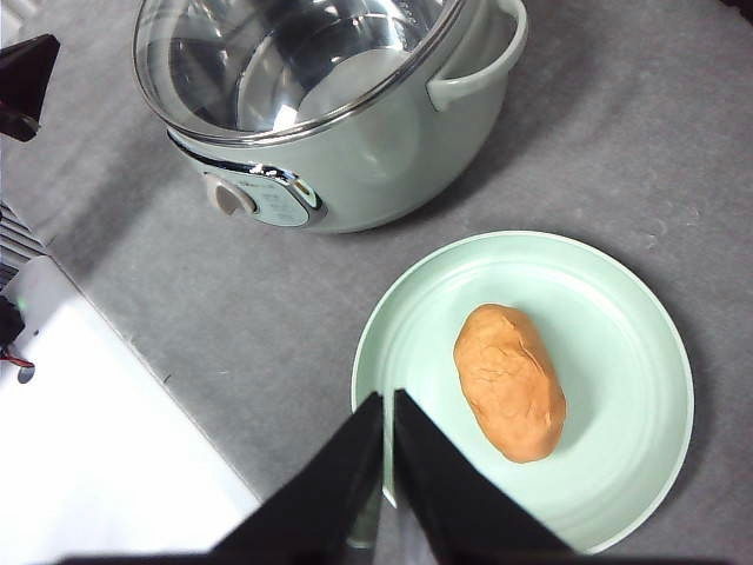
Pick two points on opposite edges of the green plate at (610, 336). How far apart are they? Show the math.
Real size: about 19.5 cm
Edges: (399, 279), (683, 460)
Size in pixels = sqrt((683 - 399)^2 + (460 - 279)^2) = 337 px
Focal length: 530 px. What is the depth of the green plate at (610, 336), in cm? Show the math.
Distance from the camera = focal length * real size / size in pixels = 530 * 19.5 / 337 = 30.7 cm
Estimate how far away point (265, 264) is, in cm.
44.1
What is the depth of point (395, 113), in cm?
30.4
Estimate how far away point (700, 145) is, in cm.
36.3
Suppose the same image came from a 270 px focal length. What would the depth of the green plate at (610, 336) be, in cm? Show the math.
Distance from the camera = focal length * real size / size in pixels = 270 * 19.5 / 337 = 15.6 cm
